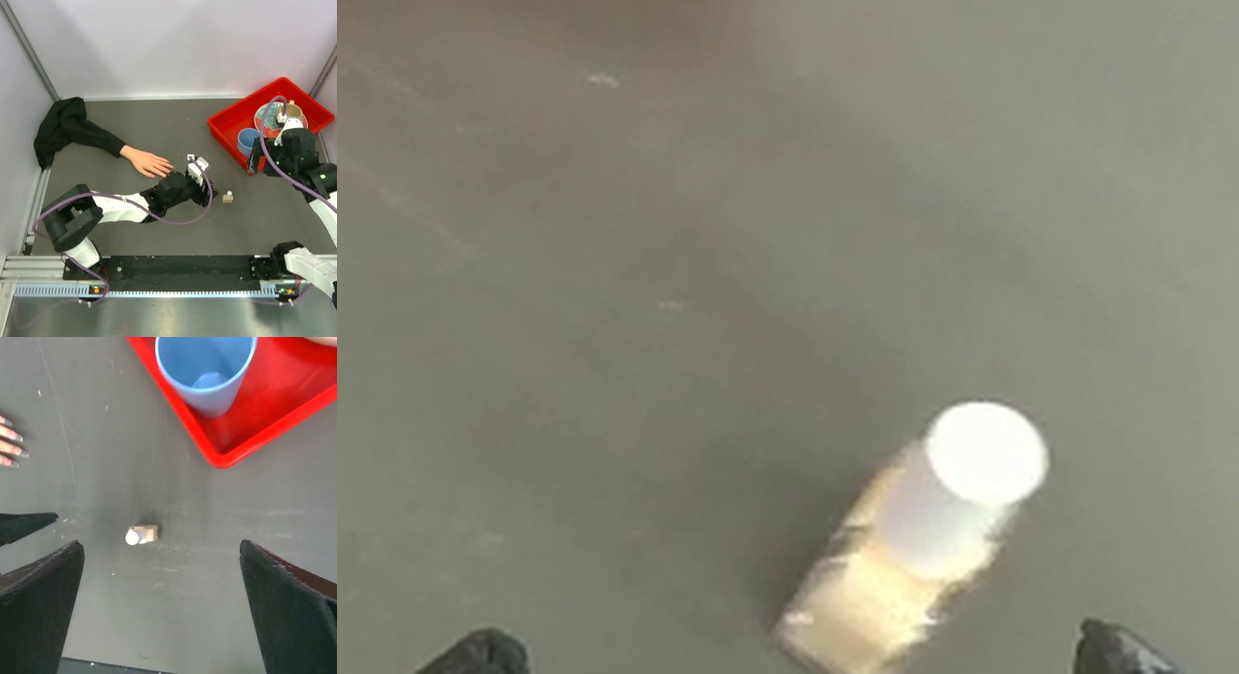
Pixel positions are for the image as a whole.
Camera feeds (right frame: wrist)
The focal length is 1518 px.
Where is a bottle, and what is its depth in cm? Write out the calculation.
Position in the image: (919, 545)
Opposite edges: (863, 496), (965, 584)
Size in pixels = sqrt((965 - 863)^2 + (584 - 496)^2) = 135 px
True size: about 2.0 cm
Distance = focal length * true size / size in pixels = 1518 * 2.0 / 135 = 22.5 cm
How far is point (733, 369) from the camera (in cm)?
28.4
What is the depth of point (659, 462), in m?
0.274
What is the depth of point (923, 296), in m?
0.300
